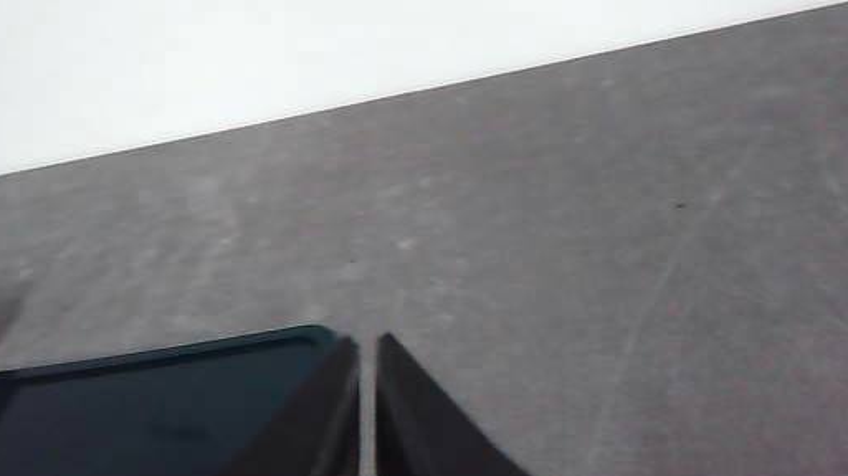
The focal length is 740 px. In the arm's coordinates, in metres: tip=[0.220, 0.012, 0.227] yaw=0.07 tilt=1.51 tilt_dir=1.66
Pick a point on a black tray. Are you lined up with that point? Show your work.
Black tray: at (121, 450)
Spot straight below the gripper: below the image
Offset right in the image: about -0.194 m
Offset up in the image: about 0.214 m
Image right, in the arm's axes = (cos(yaw), sin(yaw)) = (cos(0.07), sin(0.07)) = (0.998, 0.070)
Image up, in the arm's axes = (-sin(yaw), cos(yaw)) = (-0.070, 0.998)
Move = offset right * image right + offset up * image up = -0.194 * (0.998, 0.070) + 0.214 * (-0.070, 0.998) = (-0.209, 0.200) m
Goal = tip + move = (0.220, 0.012) + (-0.209, 0.200) = (0.011, 0.212) m
Length of the move = sqrt((-0.209)^2 + 0.200^2) = 0.289 m
Lined up (within 0.02 m)? 0.289 >= 0.02, so no
